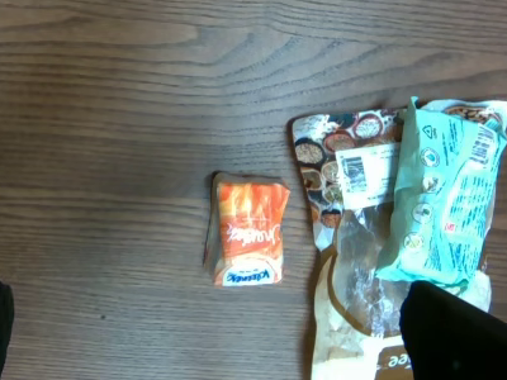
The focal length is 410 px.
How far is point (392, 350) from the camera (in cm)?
28.8
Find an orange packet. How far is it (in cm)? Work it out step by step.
Position in the image: (250, 196)
Edges: (210, 228), (280, 234)
Apparent size = √((280 − 210)² + (234 − 228)²) = 70 px
Actual size ≈ 4.8 cm
Distance = focal length × actual size ÷ apparent size = 410 × 4.8 ÷ 70 = 28.1 cm
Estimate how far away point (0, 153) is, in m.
0.288
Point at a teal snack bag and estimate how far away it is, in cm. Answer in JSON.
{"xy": [453, 138], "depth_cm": 26.2}
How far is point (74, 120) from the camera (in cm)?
28.9
